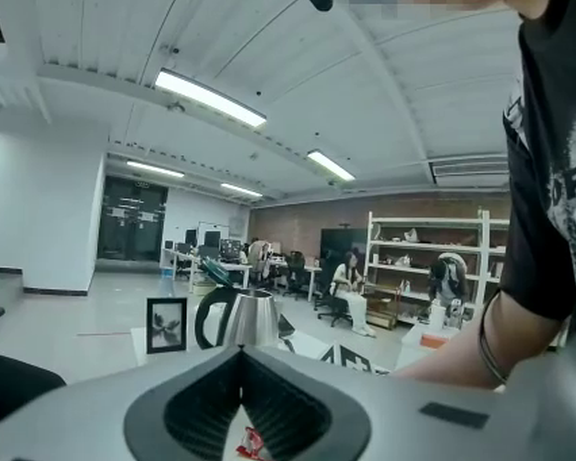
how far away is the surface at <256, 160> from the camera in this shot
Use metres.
Approximately 4.09 metres.
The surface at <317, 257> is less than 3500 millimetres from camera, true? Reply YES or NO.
NO
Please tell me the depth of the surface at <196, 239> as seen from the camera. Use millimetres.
Somewhere near 4164 millimetres.
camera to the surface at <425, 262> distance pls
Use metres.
That's 3.68 metres.
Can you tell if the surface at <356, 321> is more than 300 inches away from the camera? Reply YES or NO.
NO
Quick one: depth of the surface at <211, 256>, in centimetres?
Roughly 327 centimetres.
